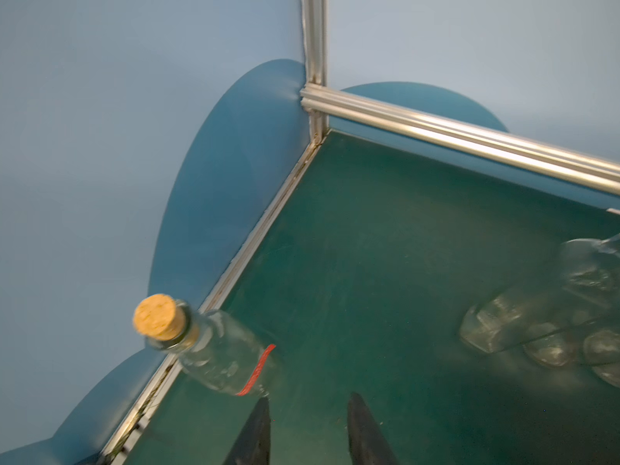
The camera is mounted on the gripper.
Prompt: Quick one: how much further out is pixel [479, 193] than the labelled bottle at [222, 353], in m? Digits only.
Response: 0.314

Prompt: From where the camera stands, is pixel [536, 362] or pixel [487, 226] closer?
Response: pixel [536, 362]

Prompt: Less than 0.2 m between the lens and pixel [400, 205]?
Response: No

